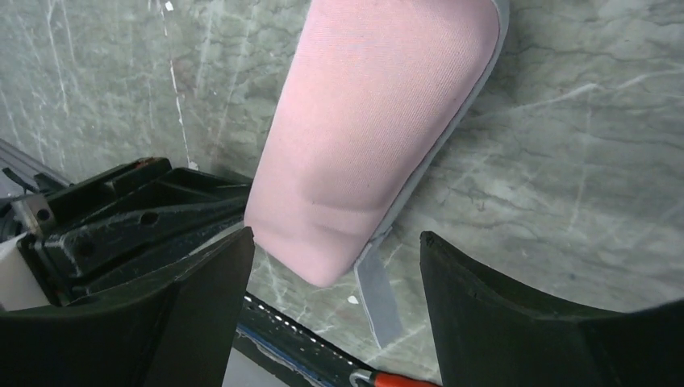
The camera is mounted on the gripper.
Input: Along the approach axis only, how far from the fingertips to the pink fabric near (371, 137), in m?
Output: 0.022
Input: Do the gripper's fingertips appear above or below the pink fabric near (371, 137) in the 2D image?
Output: Below
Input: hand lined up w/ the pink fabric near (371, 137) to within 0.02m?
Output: No
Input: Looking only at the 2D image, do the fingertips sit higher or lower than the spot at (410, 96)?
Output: Lower
